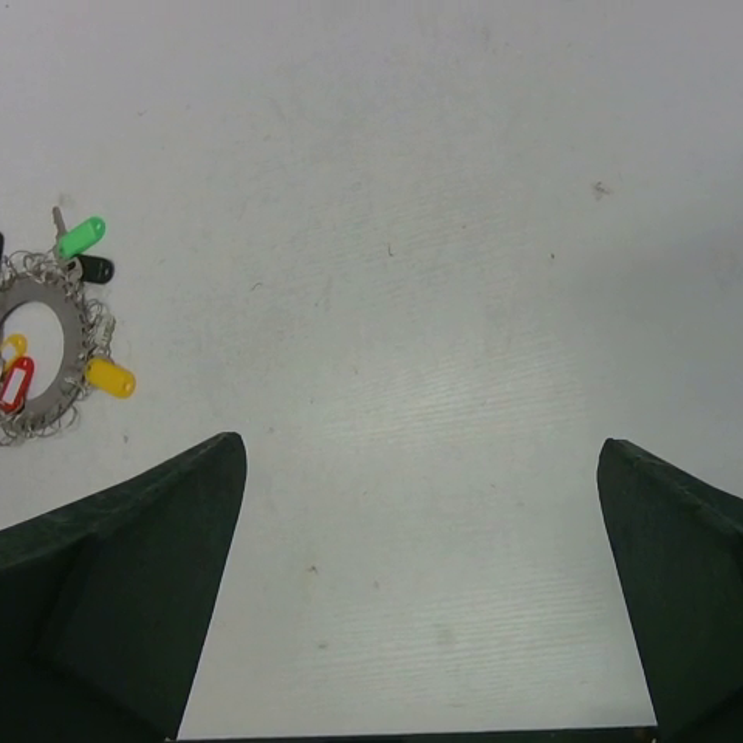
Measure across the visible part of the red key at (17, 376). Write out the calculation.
Real size ≈ 5.0 cm
Edge pixels: (7, 413), (24, 356)
Size in the image = √((24 - 7)² + (413 - 356)²) = 59 px
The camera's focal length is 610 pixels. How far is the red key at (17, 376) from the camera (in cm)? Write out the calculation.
Distance = focal length × real size / size in the image = 610 × 5.0 / 59 = 51.7 cm
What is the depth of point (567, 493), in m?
0.37
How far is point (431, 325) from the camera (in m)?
0.41
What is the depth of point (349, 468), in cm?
41.5
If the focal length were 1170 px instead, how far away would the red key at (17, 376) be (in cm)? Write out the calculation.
Distance = focal length × real size / size in the image = 1170 × 5.0 / 59 = 99.2 cm
